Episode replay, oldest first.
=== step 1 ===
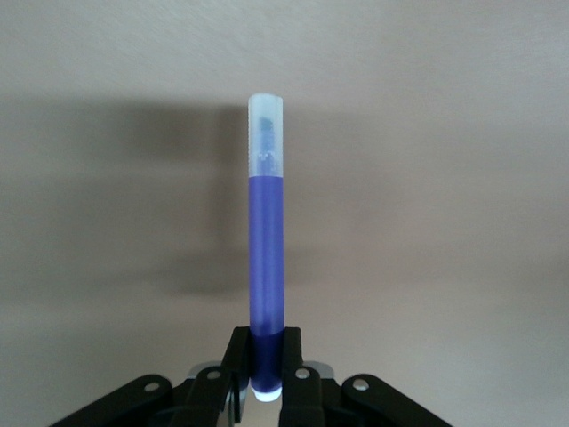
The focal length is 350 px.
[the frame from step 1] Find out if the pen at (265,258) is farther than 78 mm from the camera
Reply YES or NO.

YES.

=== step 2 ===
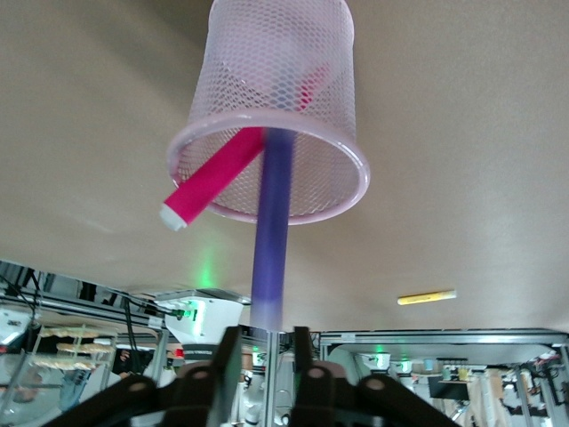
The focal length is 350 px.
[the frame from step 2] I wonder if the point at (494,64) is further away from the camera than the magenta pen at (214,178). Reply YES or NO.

YES.

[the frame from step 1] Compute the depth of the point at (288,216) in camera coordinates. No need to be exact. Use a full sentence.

The range from the camera to the point at (288,216) is 229 mm.

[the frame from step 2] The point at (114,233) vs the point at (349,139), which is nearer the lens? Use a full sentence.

Between the point at (114,233) and the point at (349,139), the one more in the foreground is the point at (349,139).

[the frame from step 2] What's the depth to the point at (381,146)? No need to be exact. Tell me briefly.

The point at (381,146) sits 282 mm from the camera.

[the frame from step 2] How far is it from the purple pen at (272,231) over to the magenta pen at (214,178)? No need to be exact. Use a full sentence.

Taking depth into account, the purple pen at (272,231) and the magenta pen at (214,178) are 33 mm apart.

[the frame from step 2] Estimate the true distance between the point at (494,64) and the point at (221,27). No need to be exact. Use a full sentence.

From the point at (494,64) to the point at (221,27) it is 163 mm.

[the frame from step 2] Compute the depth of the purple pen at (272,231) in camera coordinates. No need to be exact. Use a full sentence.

The depth at the purple pen at (272,231) is 143 mm.

